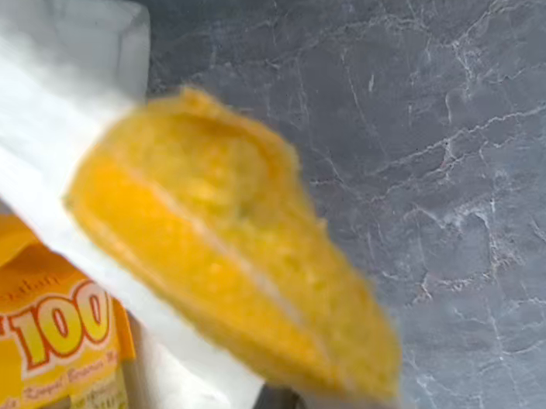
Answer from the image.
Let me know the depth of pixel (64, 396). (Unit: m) 0.17 m.
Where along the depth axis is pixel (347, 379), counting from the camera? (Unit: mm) 83 mm.
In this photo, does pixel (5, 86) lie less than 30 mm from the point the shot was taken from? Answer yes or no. No.
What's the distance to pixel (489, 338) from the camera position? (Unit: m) 0.23 m.
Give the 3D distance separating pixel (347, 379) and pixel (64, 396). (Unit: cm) 12 cm.
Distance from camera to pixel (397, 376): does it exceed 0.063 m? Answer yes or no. Yes.
